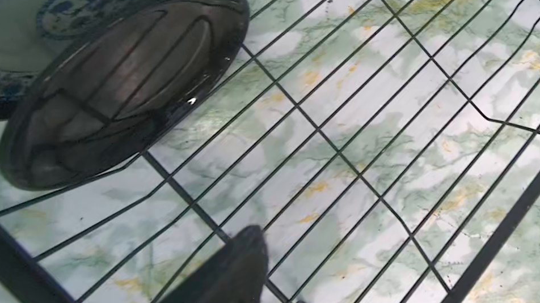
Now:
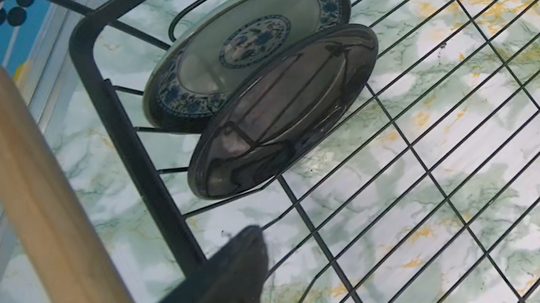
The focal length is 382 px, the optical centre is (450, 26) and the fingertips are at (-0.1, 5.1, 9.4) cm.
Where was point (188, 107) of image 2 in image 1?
[2, 89]
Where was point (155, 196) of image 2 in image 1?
out of view
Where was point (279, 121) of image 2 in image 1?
[140, 93]
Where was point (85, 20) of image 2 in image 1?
out of view
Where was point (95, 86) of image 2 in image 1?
out of view
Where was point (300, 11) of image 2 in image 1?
out of view
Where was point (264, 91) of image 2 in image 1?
[118, 61]
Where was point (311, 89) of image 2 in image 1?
[177, 55]
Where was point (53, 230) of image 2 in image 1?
out of view
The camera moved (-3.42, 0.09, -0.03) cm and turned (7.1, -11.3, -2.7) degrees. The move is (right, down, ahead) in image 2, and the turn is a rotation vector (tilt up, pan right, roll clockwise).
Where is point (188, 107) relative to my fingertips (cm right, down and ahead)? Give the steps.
In image 1: (2, 89)
Lens distortion: small
Corrected for the turn = (2, 89) rotated by (-7.1, 11.3, 2.7) degrees = (139, 107)
Parallax in x = 139 - 188 = -49 px
Pixels from centre = 139 - 450 = -311 px
Depth = (focal length * move right - pixels from centre * move ahead) / parallax = (382 * (-3.42) - (-311) * (-0.03)) / (-49) = (-1306.44 - 9.33) / (-49) = -1315.77 / (-49) = 26.9 cm
Right of the camera ≈ -18.7 cm
Down from the camera ≈ 5.4 cm
From the fingertips = (right, down, depth) - fingertips = (-18.7, 5.4, 26.9) - (-0.1, 5.1, 9.4) = (-18.6, 0.3, 17.5) cm
Between the fingers? no
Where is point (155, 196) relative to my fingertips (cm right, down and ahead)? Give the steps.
In image 1: out of view, so can't triangulate
Depth by eye ≈ 19.2 cm
Right of the camera ≈ -14.9 cm
Down from the camera ≈ 8.1 cm
From the fingertips = (right, down, depth) - fingertips = (-14.9, 8.1, 19.2) - (-0.1, 5.1, 9.4) = (-14.8, 3.0, 9.8) cm
Between the fingers? no
